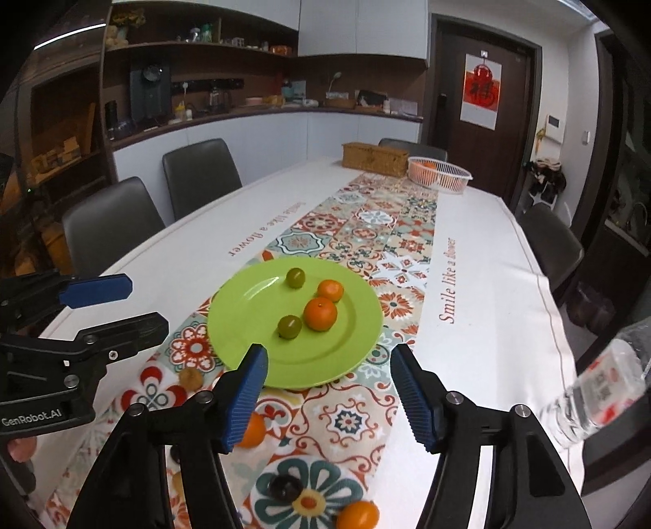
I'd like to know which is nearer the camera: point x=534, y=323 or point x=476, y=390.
Point x=476, y=390
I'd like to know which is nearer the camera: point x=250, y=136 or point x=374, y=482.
Point x=374, y=482
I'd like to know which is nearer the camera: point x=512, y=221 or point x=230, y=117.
Point x=512, y=221
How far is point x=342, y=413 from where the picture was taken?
Around 9 inches
